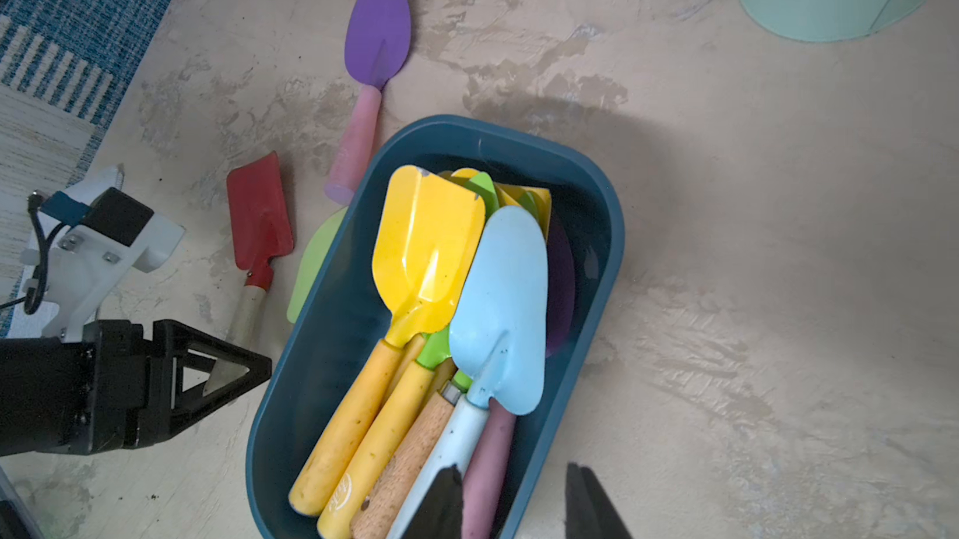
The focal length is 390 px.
- fingertips to the right of the yellow shovel @ x=434, y=215?
a: Yes
b: No
- a
- I need the image direction: is the light blue shovel @ x=496, y=337 up or down from the yellow shovel @ x=434, y=215 in this shot?
a: up
b: down
- b
